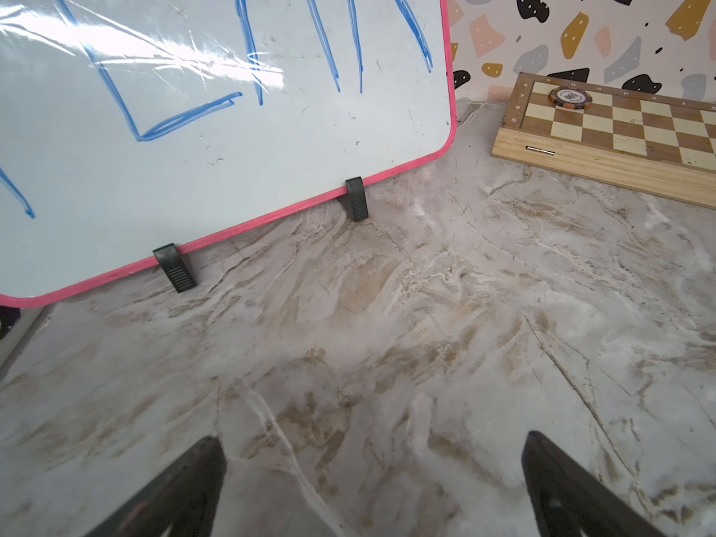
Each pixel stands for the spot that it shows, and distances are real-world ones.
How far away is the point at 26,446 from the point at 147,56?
8.15 inches

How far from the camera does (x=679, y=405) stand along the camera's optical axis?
155mm

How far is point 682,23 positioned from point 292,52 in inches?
17.56

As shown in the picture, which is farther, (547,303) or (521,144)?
(521,144)

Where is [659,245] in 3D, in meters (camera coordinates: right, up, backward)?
(0.232, 0.017, -0.221)

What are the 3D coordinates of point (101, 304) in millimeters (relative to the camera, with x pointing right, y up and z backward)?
(-176, -23, -216)

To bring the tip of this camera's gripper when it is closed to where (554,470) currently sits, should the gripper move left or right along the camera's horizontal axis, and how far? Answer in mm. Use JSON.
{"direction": "right", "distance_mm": 45}

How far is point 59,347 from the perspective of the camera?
0.652 feet

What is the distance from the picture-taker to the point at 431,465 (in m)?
0.146

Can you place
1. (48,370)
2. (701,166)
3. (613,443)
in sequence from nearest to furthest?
1. (613,443)
2. (48,370)
3. (701,166)

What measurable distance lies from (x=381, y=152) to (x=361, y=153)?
0.059ft

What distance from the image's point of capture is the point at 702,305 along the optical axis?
0.189 meters

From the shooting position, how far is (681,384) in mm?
161

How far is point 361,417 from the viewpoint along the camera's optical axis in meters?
0.162

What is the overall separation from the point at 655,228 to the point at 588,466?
0.196 meters

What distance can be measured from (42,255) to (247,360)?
131mm

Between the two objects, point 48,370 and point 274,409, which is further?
point 48,370

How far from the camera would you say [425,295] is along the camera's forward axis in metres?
0.206

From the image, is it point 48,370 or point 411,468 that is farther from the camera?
point 48,370

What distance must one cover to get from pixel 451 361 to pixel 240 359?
5.05 inches

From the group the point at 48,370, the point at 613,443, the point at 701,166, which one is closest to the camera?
the point at 613,443

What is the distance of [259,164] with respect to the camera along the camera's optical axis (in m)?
0.216

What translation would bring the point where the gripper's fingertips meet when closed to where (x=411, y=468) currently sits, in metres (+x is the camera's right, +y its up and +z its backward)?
(0.021, -0.040, -0.053)

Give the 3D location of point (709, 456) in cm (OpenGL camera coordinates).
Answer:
(17.7, -8.9, -14.0)

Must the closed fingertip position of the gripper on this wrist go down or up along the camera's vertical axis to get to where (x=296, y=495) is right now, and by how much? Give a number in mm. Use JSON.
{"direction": "down", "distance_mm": 48}

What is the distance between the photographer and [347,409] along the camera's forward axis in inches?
6.51

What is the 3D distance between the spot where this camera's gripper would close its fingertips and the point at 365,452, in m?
0.068
